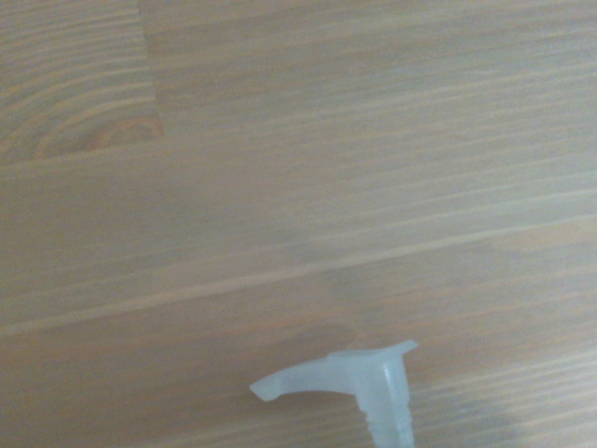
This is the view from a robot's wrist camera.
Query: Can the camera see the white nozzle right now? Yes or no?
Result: Yes
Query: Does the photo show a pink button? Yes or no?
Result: No
